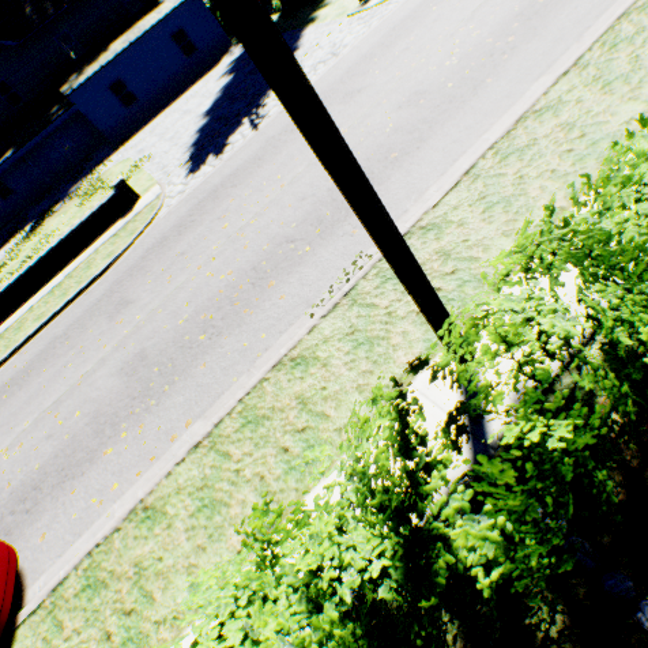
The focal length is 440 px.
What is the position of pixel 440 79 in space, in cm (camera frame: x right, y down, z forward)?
(256, -536, 901)

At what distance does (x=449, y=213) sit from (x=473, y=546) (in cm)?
498

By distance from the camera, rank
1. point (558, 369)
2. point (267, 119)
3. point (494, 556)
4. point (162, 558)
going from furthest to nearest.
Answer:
point (267, 119)
point (162, 558)
point (558, 369)
point (494, 556)

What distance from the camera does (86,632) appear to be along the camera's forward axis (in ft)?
17.6

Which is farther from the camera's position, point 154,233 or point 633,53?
point 154,233

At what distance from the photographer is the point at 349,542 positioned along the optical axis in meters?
2.42

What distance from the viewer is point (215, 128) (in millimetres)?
16718

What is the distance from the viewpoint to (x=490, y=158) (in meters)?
6.33

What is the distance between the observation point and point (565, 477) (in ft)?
8.06

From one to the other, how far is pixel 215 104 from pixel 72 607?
19.3 meters

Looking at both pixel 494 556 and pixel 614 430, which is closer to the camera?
pixel 494 556

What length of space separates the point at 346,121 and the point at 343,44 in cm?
627

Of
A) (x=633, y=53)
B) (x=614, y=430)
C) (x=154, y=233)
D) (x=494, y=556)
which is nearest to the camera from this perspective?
(x=494, y=556)

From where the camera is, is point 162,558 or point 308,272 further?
point 308,272

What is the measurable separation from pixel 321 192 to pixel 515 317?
6.83 m

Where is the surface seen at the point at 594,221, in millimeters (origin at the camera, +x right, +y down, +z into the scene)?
(1874, -715, 2860)

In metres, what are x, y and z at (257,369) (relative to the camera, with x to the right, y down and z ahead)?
(-0.96, 0.65, 6.62)

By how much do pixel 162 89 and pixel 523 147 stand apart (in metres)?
28.0

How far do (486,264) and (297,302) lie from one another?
3078mm

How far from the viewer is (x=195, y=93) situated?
78.9 feet

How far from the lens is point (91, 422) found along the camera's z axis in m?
8.31

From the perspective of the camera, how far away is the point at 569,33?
7.38 m

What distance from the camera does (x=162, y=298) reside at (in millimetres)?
9862
